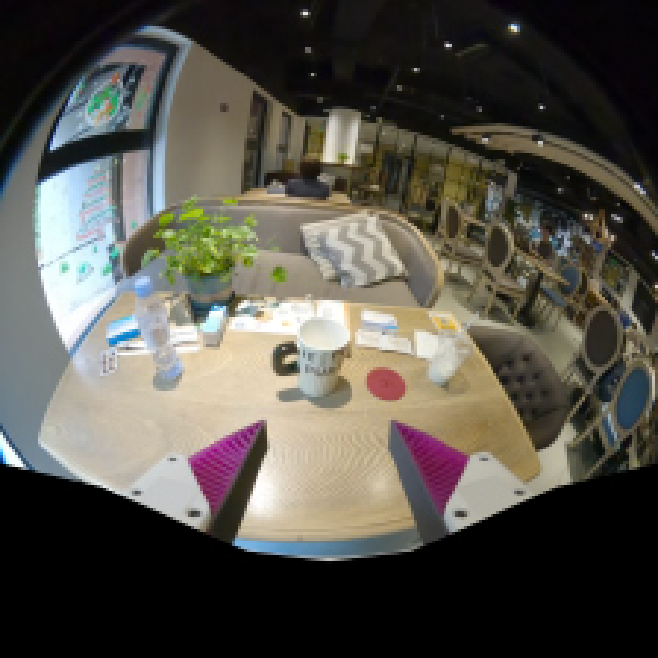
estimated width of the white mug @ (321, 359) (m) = 0.121
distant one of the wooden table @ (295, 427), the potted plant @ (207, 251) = potted plant
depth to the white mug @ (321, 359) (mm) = 414
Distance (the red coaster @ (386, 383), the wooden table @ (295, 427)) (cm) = 22.1
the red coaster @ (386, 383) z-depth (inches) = 21.1
